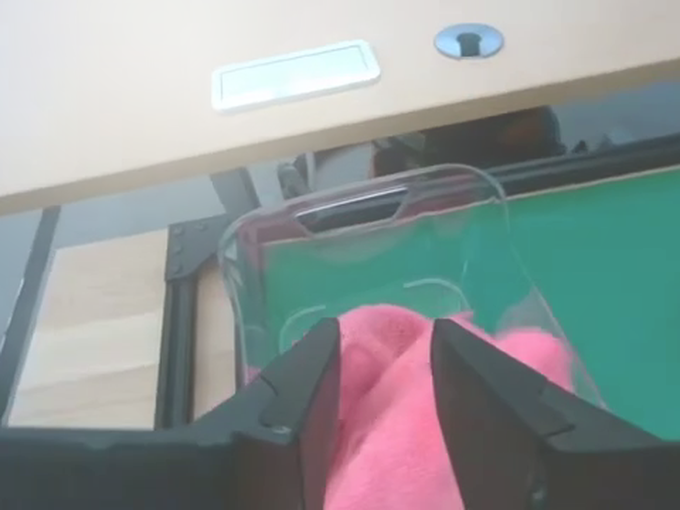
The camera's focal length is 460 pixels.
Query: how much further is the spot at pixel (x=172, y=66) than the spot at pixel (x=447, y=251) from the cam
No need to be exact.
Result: 17 cm
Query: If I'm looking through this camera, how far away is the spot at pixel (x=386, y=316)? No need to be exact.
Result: 27 cm
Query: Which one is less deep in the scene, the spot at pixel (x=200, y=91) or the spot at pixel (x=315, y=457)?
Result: The spot at pixel (x=315, y=457)
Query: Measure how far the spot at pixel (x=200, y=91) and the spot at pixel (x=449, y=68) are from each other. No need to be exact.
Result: 28 cm
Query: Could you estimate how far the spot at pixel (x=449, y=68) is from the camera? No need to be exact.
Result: 50 cm
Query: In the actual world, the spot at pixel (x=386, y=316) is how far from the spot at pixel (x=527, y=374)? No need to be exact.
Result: 19 cm
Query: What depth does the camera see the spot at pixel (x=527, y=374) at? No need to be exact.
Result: 8 cm
